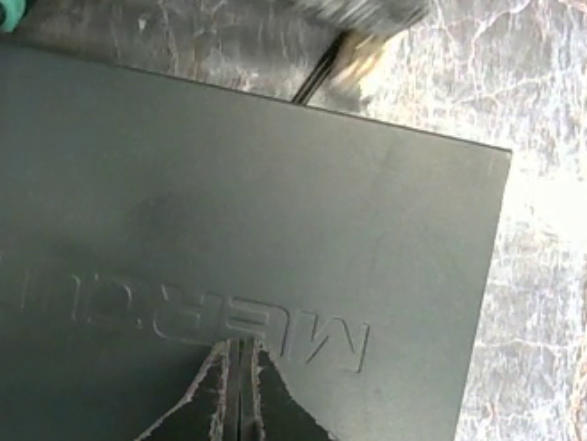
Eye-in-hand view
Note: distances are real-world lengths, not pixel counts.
How far from point <311, 316> is point <507, 263>?
My estimate is 0.063 meters.
Please compare point <63, 102> and point <338, 100> and say which is nearer to the camera.
That's point <63, 102>.
Are the camera and point <132, 295> more than 0.4 meters apart? Yes or no?
No
How far away from the viewer does point <507, 263> sit?
The camera is 0.187 meters from point <507, 263>.
From this vantage point, how far off is point <70, 88>?
Roughly 0.151 meters.
camera to point <268, 268> distance pls
It's roughly 0.154 meters from the lens.
Point <311, 316> — depth?
It's roughly 0.154 meters from the lens.
